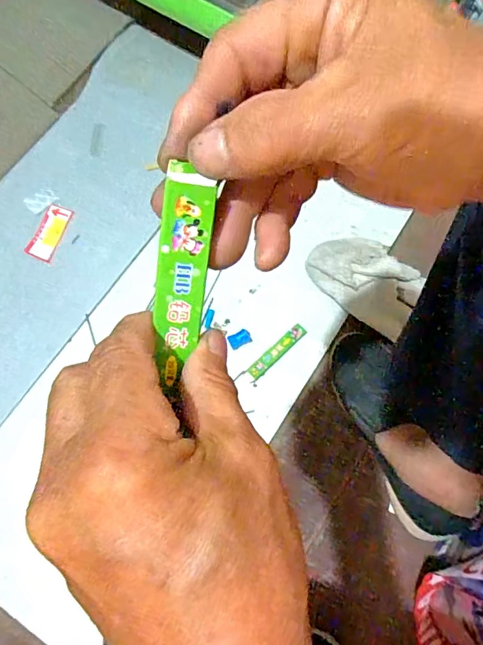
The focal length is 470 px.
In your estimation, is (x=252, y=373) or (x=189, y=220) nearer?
(x=189, y=220)

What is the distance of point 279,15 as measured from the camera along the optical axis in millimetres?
148

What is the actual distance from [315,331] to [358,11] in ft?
1.754

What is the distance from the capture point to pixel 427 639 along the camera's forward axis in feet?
1.816

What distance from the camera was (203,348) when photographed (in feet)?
0.597

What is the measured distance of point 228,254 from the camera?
183 mm

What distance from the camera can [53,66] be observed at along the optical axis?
79.5cm

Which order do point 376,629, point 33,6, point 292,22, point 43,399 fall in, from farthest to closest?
point 33,6 > point 43,399 > point 376,629 > point 292,22

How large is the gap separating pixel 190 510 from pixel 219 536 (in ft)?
0.034

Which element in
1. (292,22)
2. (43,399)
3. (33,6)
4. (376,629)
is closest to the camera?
(292,22)

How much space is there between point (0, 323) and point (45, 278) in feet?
0.290

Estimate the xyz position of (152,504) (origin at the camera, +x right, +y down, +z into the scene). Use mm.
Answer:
(-23, 47, 121)

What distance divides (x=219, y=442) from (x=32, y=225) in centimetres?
65.1

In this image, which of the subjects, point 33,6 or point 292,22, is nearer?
point 292,22

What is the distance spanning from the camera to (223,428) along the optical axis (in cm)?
15.5

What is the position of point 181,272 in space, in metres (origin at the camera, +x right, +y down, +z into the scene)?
(-0.022, -0.018, 0.172)

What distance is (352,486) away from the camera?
0.623m

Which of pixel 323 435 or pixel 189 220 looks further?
pixel 323 435

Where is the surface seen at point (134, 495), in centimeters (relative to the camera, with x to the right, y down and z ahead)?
(-2.7, 4.4, 11.9)

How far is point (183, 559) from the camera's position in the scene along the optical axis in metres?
0.121

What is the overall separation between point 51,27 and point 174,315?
0.864m

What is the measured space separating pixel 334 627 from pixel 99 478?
563 mm

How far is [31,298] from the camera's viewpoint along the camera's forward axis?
26.78 inches
